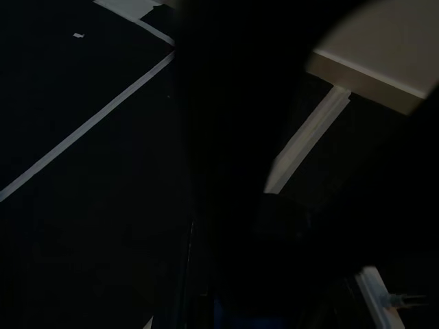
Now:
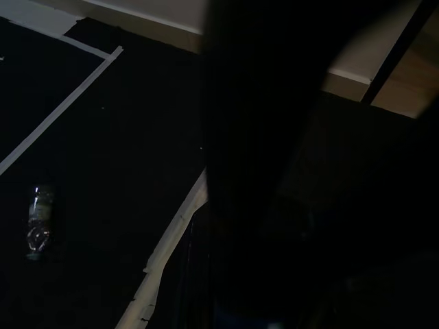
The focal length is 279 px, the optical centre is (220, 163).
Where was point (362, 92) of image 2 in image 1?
out of view
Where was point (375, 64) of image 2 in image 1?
out of view
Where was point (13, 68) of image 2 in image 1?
[90, 45]
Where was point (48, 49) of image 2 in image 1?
[124, 31]
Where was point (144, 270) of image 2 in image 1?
hidden
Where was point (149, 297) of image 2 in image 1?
hidden
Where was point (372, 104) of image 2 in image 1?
out of view
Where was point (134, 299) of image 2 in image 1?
hidden
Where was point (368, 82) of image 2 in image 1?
out of view
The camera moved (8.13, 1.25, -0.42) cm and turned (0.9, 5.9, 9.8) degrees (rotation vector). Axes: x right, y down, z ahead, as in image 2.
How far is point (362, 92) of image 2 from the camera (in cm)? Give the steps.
In image 1: out of view, so can't triangulate
Depth ~ 80.6 cm
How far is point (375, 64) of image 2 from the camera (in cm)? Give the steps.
In image 1: out of view, so can't triangulate
Depth ~ 74.0 cm
